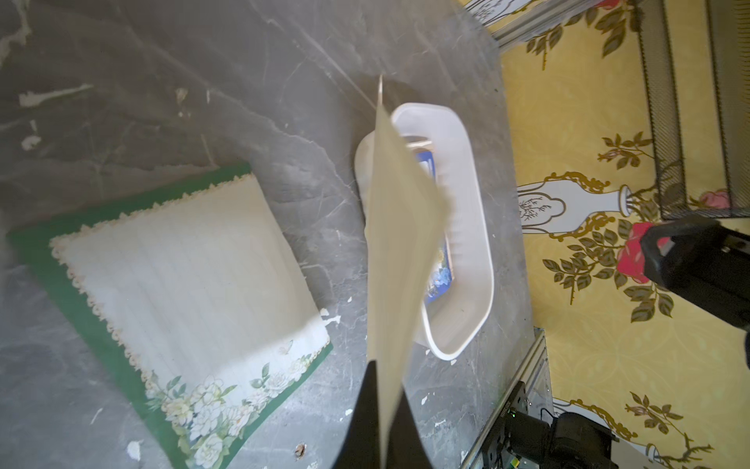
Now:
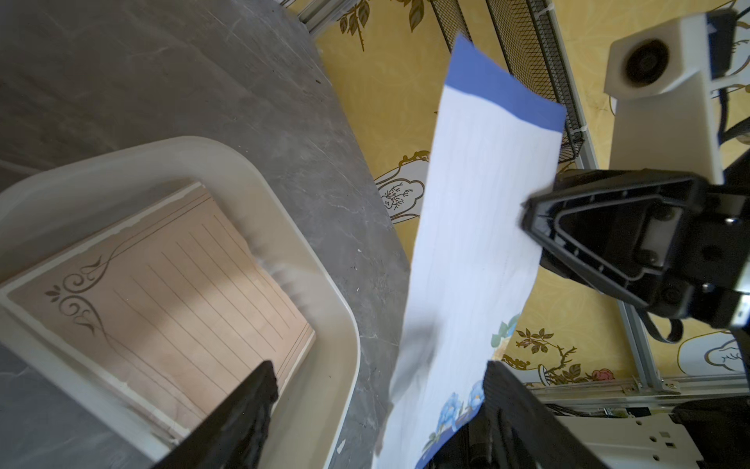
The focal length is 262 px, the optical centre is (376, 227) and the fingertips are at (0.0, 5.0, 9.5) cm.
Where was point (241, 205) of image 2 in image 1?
[446, 164]
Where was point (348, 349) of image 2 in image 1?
[484, 295]
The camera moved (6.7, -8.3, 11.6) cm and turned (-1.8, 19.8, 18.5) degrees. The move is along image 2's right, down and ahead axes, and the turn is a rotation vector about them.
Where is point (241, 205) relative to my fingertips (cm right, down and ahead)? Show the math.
Same point in image 1: (446, 164)
Lens distortion: small
With the camera's turn undone = (446, 164) rotated by (1.8, -19.8, -18.5) degrees = (331, 152)
Shift in x = 331 - 241 = 90 px
Pixels from centre = 331 - 376 = -45 px
Depth = (focal length * move right - pixels from centre * move ahead) / shift = (262 * 6.7 - (-45) * 11.6) / 90 = (1755.4 - (-522)) / 90 = 2277.4 / 90 = 25.3 cm
Right of the camera: about -13.1 cm
Down from the camera: about -1.9 cm
From the fingertips = (right, down, depth) - fingertips = (-13.1, -1.9, 25.3) - (0.0, 5.0, 9.5) = (-13.1, -6.9, 15.8) cm
Between the fingers? no
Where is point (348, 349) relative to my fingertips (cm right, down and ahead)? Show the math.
Same point in image 1: (484, 295)
Lens distortion: small
With the camera's turn undone = (484, 295) rotated by (1.8, -19.8, -18.5) degrees = (402, 260)
Shift in y = 260 - 349 = -89 px
Pixels from centre = 260 - 227 = 33 px
Depth = (focal length * move down - pixels from centre * move ahead) / shift = (262 * (-8.3) - 33 * 11.6) / (-89) = (-2174.6 - 382.8) / (-89) = -2557.4 / (-89) = 28.7 cm
Right of the camera: about -3.1 cm
Down from the camera: about 12.6 cm
From the fingertips = (right, down, depth) - fingertips = (-3.1, 12.6, 28.7) - (0.0, 5.0, 9.5) = (-3.1, 7.6, 19.2) cm
Between the fingers? no
